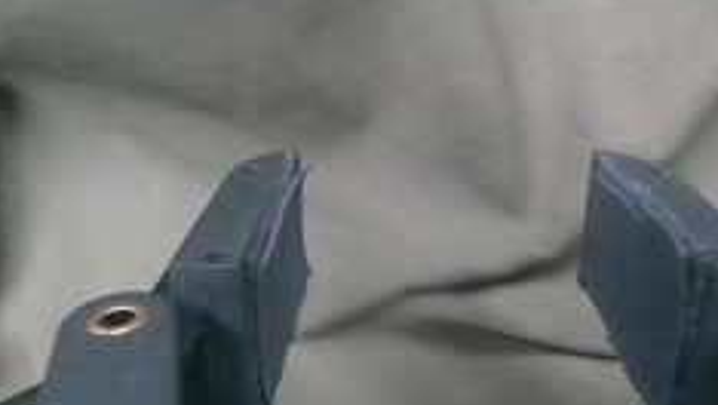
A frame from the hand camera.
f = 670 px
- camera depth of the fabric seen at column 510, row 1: 21.9 cm
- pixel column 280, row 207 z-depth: 9.0 cm
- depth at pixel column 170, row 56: 21.3 cm
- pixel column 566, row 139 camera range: 20.3 cm
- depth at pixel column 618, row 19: 21.1 cm
